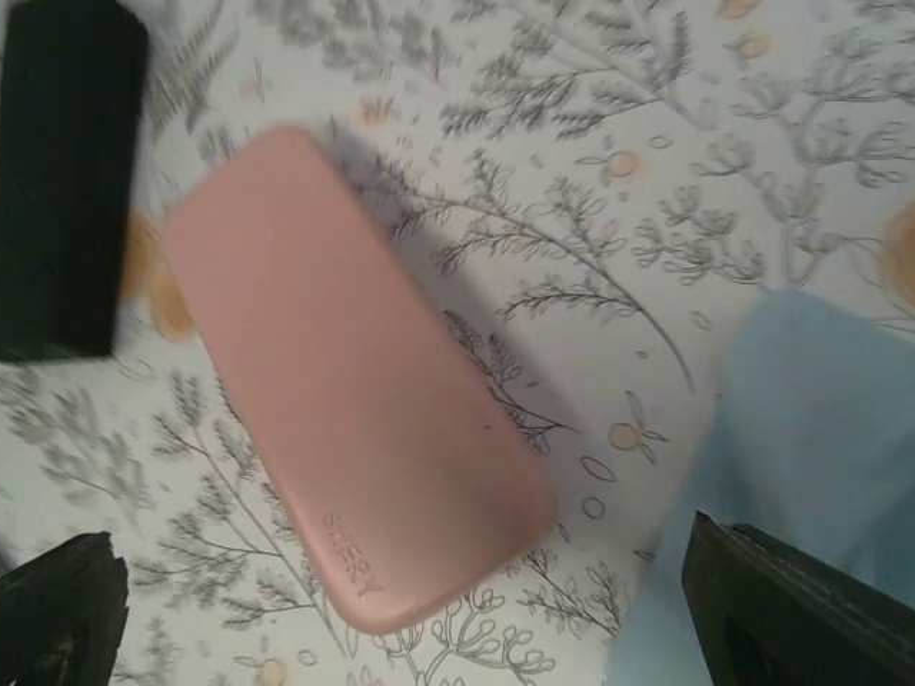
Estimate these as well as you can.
Is the pink case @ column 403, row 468 less than 3.6 cm from the gripper's fingertips? -> No
Would you need to slide right to line up with the light-blue cloth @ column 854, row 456? -> Yes
How far ahead of the fingertips is the light-blue cloth, measured along the gripper's pointing direction? A rough figure will do. -> 7 cm
